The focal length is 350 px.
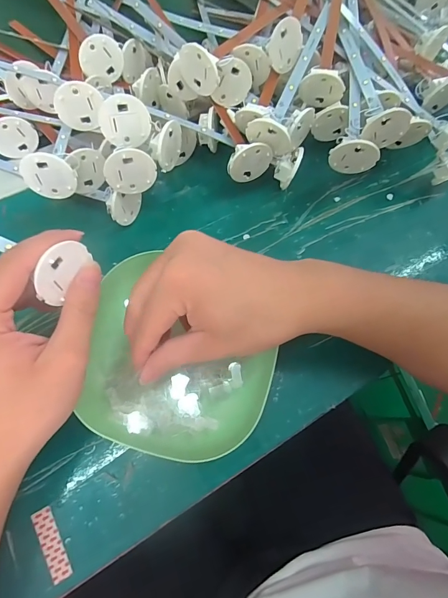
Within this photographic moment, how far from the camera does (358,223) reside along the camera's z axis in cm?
33.3

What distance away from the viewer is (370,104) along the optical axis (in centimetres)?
29.6

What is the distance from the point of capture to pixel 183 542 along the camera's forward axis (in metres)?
0.447

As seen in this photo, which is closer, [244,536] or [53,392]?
[53,392]

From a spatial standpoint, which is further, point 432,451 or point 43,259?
point 432,451

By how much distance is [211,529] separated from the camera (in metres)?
0.461

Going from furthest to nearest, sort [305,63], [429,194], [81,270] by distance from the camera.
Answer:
[429,194], [305,63], [81,270]

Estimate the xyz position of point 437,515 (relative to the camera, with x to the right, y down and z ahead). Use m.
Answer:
(0.432, 0.438, 0.710)

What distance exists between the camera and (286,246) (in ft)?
1.043

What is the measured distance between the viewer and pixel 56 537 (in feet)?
0.761

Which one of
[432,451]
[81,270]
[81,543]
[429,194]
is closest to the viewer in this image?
[81,270]

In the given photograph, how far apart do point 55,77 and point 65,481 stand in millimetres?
329

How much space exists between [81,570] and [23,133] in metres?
0.351

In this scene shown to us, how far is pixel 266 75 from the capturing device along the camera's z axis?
320 mm

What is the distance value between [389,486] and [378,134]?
451 mm

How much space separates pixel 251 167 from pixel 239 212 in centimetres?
4.1

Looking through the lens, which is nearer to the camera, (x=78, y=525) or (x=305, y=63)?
(x=78, y=525)

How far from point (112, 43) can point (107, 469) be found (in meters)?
0.355

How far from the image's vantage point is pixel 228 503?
47.7cm

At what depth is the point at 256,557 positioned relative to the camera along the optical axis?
0.451 metres

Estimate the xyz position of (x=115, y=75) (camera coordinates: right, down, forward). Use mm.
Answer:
(-103, -212, 333)

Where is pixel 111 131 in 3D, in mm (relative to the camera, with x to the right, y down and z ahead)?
(-88, -131, 274)

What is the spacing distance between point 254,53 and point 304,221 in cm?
15.2
